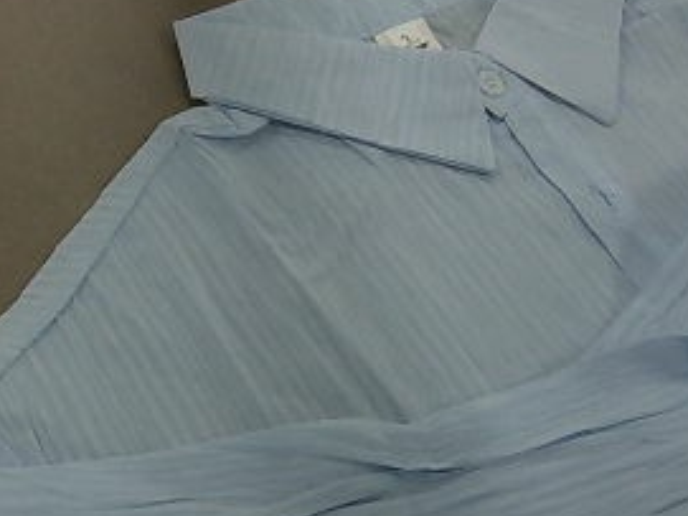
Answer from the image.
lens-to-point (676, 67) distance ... 53.4 centimetres
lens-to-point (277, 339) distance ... 41.0 centimetres
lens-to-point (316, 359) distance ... 41.0 centimetres
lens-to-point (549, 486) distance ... 40.1 centimetres
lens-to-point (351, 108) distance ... 47.2 centimetres
